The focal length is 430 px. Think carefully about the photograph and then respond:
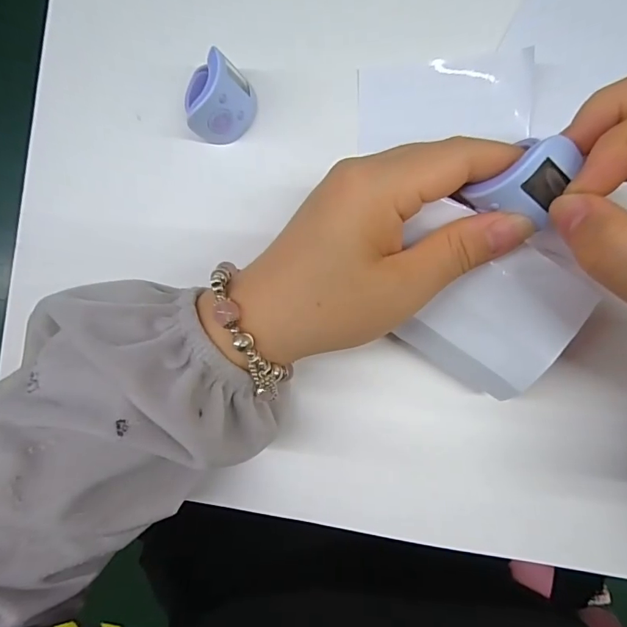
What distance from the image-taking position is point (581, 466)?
219 mm

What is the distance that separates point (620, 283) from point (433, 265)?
0.192 ft

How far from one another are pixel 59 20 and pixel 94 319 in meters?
0.20

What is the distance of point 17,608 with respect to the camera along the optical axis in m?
0.18

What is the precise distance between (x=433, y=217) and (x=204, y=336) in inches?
4.09

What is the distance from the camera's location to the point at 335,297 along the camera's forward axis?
0.16 metres

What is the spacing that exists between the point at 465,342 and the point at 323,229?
0.276 feet

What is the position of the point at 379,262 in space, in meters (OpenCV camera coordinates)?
(0.024, -0.019, 0.158)

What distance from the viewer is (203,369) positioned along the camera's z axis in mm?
166

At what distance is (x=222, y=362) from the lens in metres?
0.17

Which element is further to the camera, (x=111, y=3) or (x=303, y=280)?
(x=111, y=3)

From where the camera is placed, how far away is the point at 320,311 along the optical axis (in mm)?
160

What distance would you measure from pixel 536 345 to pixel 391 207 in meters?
0.09

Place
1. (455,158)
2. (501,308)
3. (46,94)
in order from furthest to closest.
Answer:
1. (46,94)
2. (501,308)
3. (455,158)

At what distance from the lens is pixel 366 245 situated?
15.5cm

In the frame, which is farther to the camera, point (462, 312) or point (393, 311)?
point (462, 312)

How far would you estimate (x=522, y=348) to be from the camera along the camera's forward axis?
0.18 m

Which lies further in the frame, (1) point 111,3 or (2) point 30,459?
(1) point 111,3

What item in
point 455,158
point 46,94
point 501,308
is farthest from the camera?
point 46,94

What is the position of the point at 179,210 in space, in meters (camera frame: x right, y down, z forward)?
(-0.093, -0.071, 0.299)

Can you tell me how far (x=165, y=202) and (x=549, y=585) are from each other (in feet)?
1.21

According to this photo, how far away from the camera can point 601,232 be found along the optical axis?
13.5cm

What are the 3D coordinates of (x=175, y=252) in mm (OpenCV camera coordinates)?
(-95, -42, 300)
